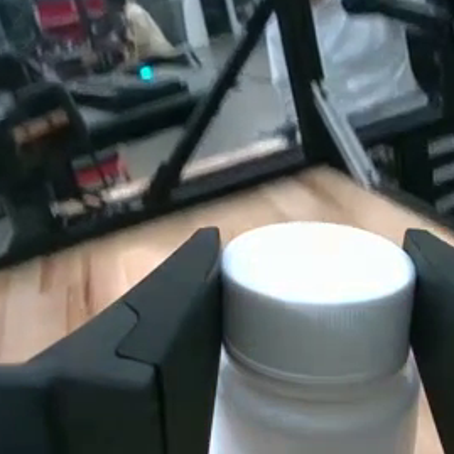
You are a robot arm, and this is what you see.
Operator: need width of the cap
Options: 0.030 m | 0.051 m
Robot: 0.030 m
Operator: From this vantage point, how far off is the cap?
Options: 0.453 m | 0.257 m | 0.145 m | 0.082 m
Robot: 0.082 m
